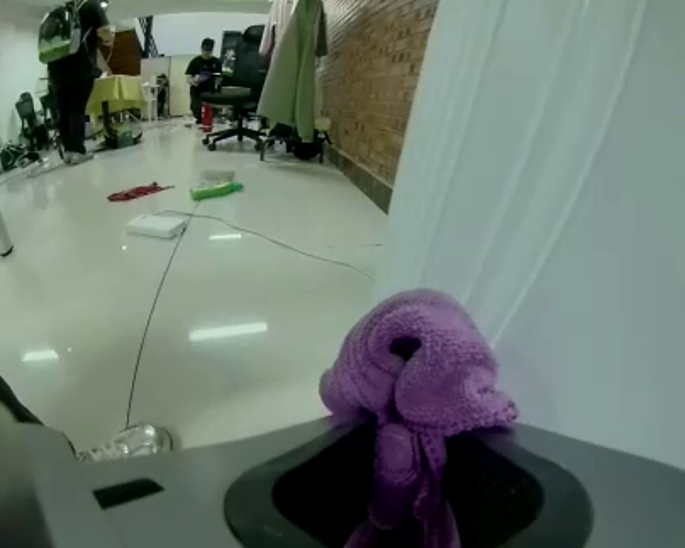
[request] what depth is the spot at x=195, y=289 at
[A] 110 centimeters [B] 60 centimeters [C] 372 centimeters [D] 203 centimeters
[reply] [B] 60 centimeters
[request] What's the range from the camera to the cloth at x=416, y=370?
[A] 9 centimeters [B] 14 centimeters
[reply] [A] 9 centimeters
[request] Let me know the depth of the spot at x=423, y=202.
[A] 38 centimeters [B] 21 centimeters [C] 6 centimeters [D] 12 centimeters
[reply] [D] 12 centimeters
